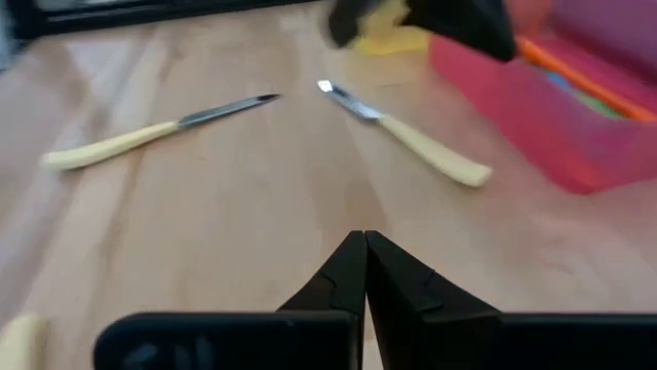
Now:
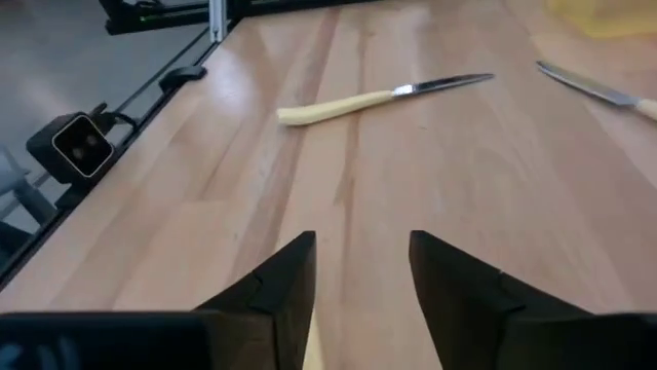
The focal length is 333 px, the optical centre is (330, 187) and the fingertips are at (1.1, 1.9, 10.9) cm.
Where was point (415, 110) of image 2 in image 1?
[201, 138]
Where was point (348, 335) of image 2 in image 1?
out of view
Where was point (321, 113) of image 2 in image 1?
[95, 154]
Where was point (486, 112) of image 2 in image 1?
[264, 134]
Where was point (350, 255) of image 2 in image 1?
[97, 313]
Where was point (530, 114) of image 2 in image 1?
[300, 133]
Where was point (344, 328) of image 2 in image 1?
out of view
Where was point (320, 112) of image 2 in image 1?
[94, 153]
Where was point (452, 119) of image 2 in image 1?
[232, 145]
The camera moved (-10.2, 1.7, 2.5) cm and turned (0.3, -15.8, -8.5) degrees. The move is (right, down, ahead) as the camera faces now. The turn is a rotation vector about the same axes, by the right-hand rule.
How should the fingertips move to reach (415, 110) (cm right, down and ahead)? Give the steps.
Same point in image 1: (201, 138)
Lens distortion: small
With the camera's turn undone = (201, 138) rotated by (-0.3, 15.8, 8.5) degrees = (306, 132)
Shift in x = 306 - 415 = -109 px
Pixels from centre = 306 - 330 = -24 px
Depth = (focal length * move right - pixels from centre * move ahead) / shift = (333 * (-10.2) - (-24) * 2.5) / (-109) = (-3396.6 - (-60)) / (-109) = -3336.6 / (-109) = 30.6 cm
Right of the camera = (x - centre x) * depth / focal length = (415 - 330) * 30.6 / 333 = 7.8 cm
Down from the camera = (y - centre y) * depth / focal length = (110 - 187) * 30.6 / 333 = -7.1 cm
From the fingertips = (right, down, depth) - fingertips = (7.8, -7.1, 30.6) - (1.1, 1.9, 10.9) = (6.7, -9.0, 19.7) cm
If I closed now, would that point be between the fingertips? no
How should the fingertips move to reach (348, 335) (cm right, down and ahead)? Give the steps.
Same point in image 1: out of view, so can't triangulate
Estimated depth ≈ 16.6 cm
Right of the camera = (x - centre x) * depth / focal length = (348 - 330) * 16.6 / 333 = 0.9 cm
Down from the camera = (y - centre y) * depth / focal length = (335 - 187) * 16.6 / 333 = 7.4 cm
From the fingertips = (right, down, depth) - fingertips = (0.9, 7.4, 16.6) - (1.1, 1.9, 10.9) = (-0.2, 5.5, 5.7) cm
If I closed now, would that point be between the fingertips? no
